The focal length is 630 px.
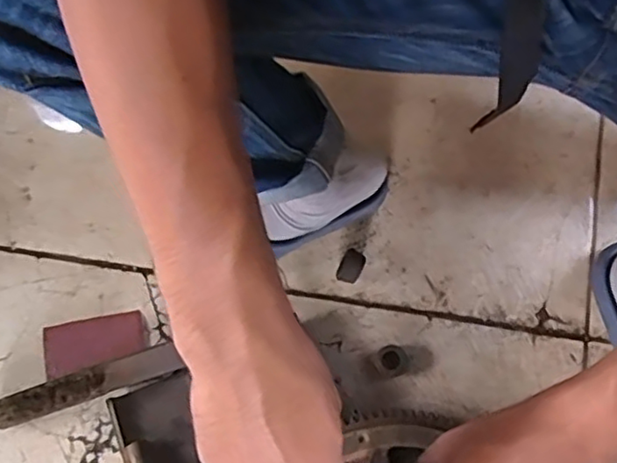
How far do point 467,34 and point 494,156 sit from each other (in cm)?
29.8

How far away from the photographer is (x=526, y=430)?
0.356m

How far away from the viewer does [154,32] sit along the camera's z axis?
235 mm

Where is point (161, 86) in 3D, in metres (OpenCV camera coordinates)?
(-0.055, -0.055, 0.240)

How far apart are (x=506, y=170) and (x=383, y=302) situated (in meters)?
0.195

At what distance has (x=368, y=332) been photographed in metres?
0.641

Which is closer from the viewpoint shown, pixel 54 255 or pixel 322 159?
pixel 322 159

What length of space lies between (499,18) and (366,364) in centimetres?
36.6

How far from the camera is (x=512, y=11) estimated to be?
1.254 feet

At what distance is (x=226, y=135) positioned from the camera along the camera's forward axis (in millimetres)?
258

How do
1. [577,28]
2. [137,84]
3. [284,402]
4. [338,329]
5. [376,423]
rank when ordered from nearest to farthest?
[137,84], [284,402], [577,28], [376,423], [338,329]

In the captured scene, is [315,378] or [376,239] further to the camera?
[376,239]

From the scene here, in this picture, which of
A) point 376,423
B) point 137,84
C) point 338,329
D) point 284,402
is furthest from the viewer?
point 338,329

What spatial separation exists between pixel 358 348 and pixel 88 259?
300 mm

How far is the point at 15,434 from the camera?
635mm

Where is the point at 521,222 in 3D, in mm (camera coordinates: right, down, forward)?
(224, -10, 655)

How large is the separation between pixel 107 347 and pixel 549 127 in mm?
518

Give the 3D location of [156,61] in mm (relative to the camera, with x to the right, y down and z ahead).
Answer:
(-57, -63, 237)

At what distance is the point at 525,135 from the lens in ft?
2.210

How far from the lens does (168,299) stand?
27.3 cm

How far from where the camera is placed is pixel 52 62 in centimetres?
30.7

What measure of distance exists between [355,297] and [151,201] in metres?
0.416

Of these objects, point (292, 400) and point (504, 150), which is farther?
point (504, 150)
